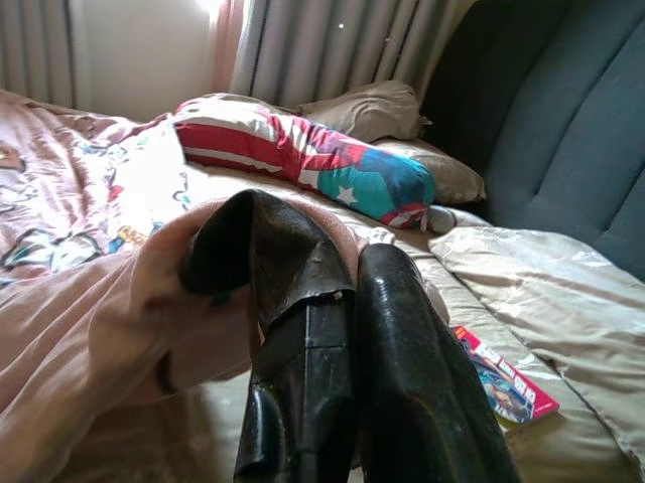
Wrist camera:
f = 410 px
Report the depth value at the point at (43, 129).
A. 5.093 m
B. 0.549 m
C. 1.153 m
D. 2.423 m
C
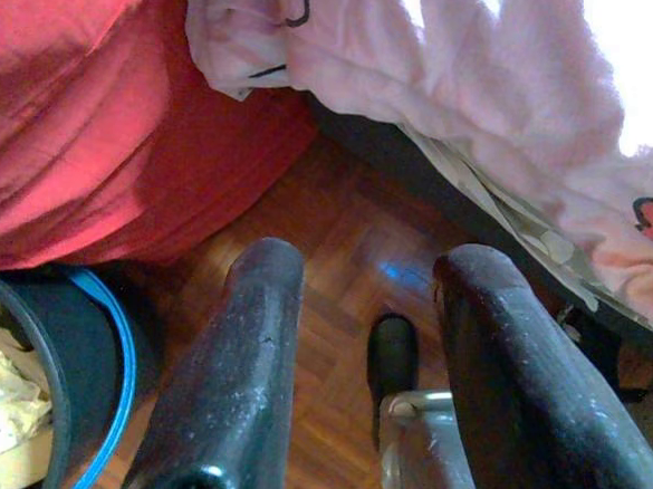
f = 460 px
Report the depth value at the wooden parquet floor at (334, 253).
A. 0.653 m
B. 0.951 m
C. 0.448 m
A
